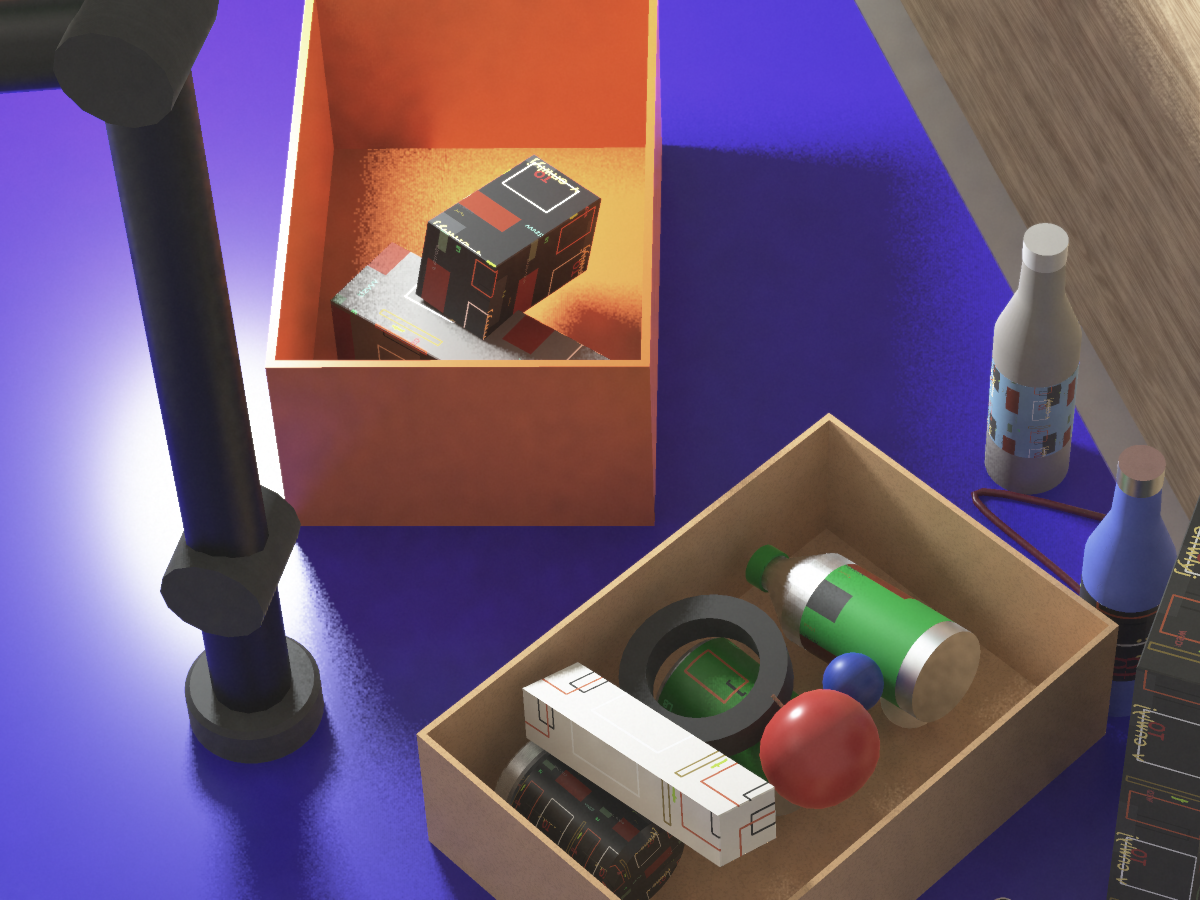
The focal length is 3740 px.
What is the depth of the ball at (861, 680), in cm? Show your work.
Real size ≈ 3.8 cm
Endpoints: (829, 664), (882, 690)
Size in pixels = √((882 - 829)² + (690 - 664)²) = 59 px
Depth = focal length · real size / size in pixels = 3740 · 3.8 / 59 = 240.9 cm
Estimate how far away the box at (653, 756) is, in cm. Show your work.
Real size ≈ 5.9 cm
Endpoints: (623, 802), (675, 724)
Size in pixels = √((675 - 623)² + (802 - 724)²) = 94 px
Depth = focal length · real size / size in pixels = 3740 · 5.9 / 94 = 234.7 cm
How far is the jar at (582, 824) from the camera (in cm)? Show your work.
Real size ≈ 12.7 cm
Endpoints: (503, 771), (666, 880)
Size in pixels = √((666 - 503)² + (880 - 771)²) = 196 px
Depth = focal length · real size / size in pixels = 3740 · 12.7 / 196 = 242.3 cm
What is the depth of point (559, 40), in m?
2.800
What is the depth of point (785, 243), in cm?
281.8
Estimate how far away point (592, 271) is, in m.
2.801
